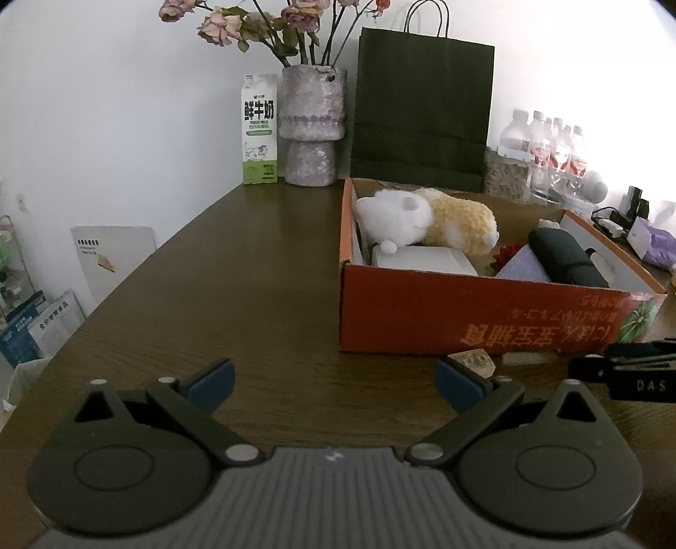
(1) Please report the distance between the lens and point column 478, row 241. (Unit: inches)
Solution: 10.3 in
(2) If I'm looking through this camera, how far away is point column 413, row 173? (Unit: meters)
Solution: 0.559 m
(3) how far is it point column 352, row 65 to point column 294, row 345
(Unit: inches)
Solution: 23.6 in
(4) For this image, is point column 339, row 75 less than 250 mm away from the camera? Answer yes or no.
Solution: no
